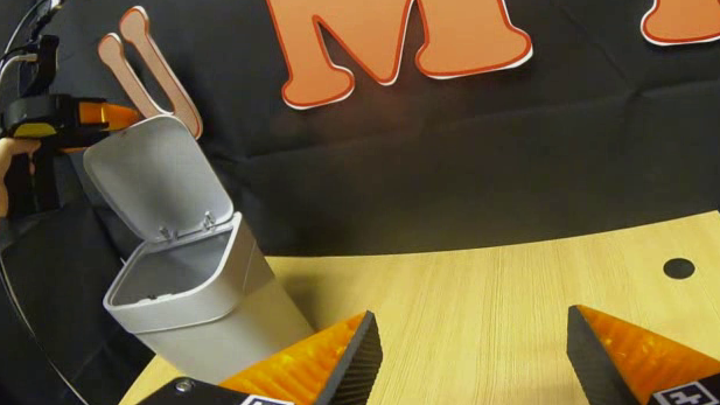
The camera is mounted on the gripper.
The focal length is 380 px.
Distance of the small grey garbage bin at <207, 297> relative to the raised lid at <148, 175>? Roughly is fine.
0.24 m
Using depth, how far is point <312, 12> from point <289, 236>? Roughly is fine.
0.50 m
Work out how far the raised lid at <148, 175> is from the camera's viewpoint. Roughly is fine.
0.49 m
Is point <243, 47> nearer to the camera than the small grey garbage bin at <207, 297>, or the other way round?
the small grey garbage bin at <207, 297>
Straight-line distance, point <461, 12> to point <250, 396>? Roughly is fine.
0.46 m
How far away from the viewer does point <289, 236> sit? Roughly is fine.
0.79 m
Tell me how far into the scene point <312, 12> sits, measured from the camera. Roughly is fine.
0.44 m
Which lies at the greater depth: point <461, 12> or point <689, 255>?
point <689, 255>
